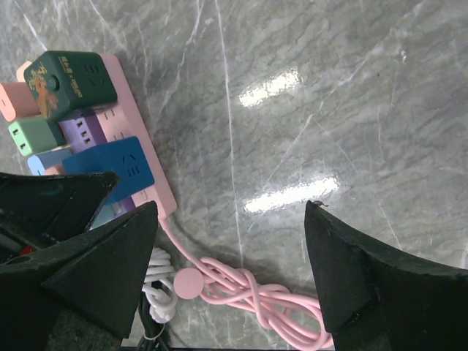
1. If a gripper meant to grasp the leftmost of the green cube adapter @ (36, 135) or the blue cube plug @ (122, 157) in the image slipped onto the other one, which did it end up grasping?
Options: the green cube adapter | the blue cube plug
the blue cube plug
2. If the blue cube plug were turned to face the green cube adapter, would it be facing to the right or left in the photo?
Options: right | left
left
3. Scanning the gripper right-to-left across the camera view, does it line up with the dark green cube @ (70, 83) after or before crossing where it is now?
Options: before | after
after
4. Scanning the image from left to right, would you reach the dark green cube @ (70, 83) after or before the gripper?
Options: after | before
before
